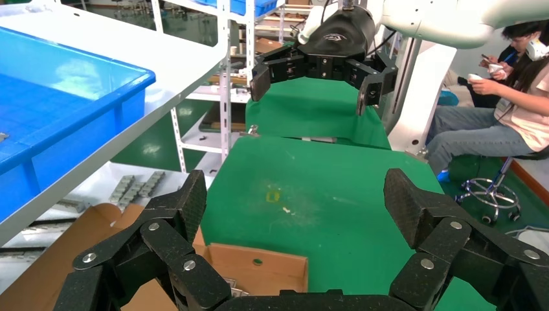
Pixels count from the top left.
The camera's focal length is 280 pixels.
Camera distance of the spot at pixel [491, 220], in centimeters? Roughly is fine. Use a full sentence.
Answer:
Seen from the camera, the spot at pixel [491, 220] lies at a depth of 186 cm.
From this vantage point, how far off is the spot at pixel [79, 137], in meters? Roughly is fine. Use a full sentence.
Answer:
The spot at pixel [79, 137] has a depth from the camera of 0.30 m.
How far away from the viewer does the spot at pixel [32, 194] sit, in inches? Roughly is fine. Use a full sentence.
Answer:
The spot at pixel [32, 194] sits 10 in from the camera.
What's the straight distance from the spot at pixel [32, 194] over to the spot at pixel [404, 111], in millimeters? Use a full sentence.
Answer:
The spot at pixel [404, 111] lies at a distance from the spot at pixel [32, 194] of about 1931 mm.
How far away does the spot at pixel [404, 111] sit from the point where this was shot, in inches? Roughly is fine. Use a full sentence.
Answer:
The distance between the lens and the spot at pixel [404, 111] is 72 in.
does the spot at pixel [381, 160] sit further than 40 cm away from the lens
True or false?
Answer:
true
